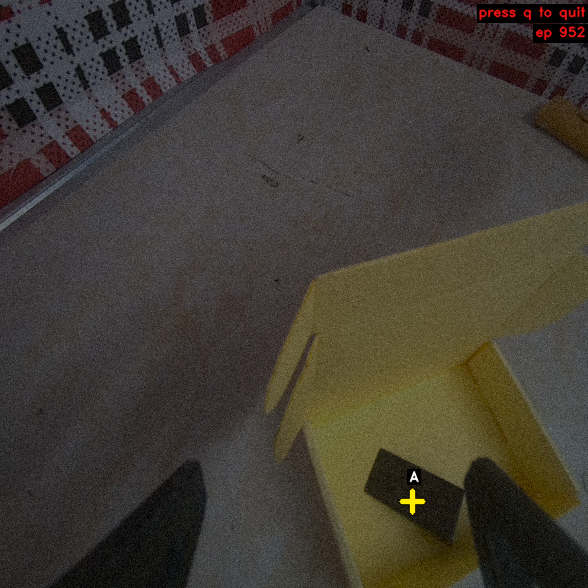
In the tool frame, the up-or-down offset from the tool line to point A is 128 mm down.
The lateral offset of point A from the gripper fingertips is 51 mm right.
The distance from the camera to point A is 221 mm.
